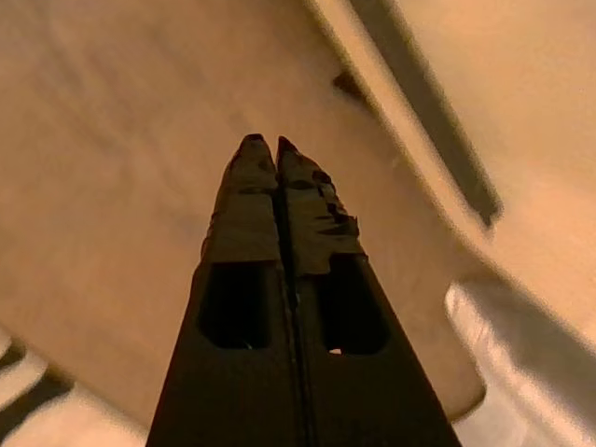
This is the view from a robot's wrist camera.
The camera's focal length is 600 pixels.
the spot at pixel 109,43 depth estimate:
51.5 cm
nearer of the spot at pixel 450,357 and the spot at pixel 8,426:
The spot at pixel 8,426
the spot at pixel 450,357–the spot at pixel 8,426 distance:
58.2 cm
the spot at pixel 458,374 distance from lens:
89.9 cm
measured depth of the spot at pixel 9,342:
60.3 cm
the spot at pixel 95,310 camera depth:
62.8 cm
